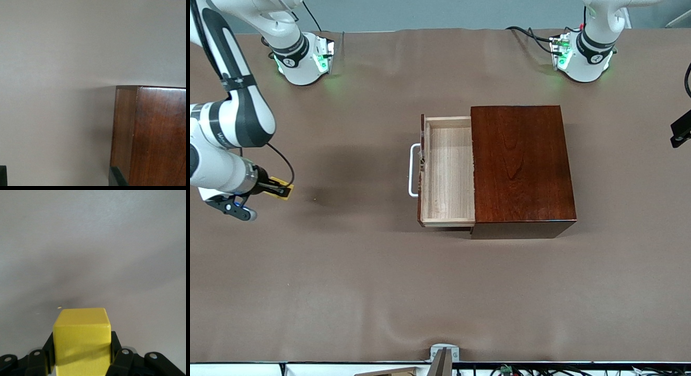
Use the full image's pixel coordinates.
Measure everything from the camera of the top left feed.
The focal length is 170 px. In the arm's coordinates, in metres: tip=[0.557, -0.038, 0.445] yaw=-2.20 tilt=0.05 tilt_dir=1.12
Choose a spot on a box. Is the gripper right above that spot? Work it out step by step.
Box: pixel (166, 144)
Where the gripper would land: (71, 115)
Offset right in the picture ≈ 0.224 m
Offset up in the picture ≈ -0.044 m
Picture right, in the arm's axes = (cos(yaw), sin(yaw)) = (cos(-2.20), sin(-2.20)) = (-0.589, -0.808)
Picture up, in the arm's axes = (-sin(yaw), cos(yaw)) = (0.808, -0.589)
Move = offset right × picture right + offset up × picture up = 0.224 × (-0.589, -0.808) + (-0.044) × (0.808, -0.589) = (-0.167, -0.155) m
Goal = tip + move = (0.557, -0.038) + (-0.167, -0.155) = (0.390, -0.193) m
Distance to move = √((-0.167)² + (-0.155)²) = 0.228 m
Lined up (within 0.02 m)? 0.228 ≥ 0.02, so no
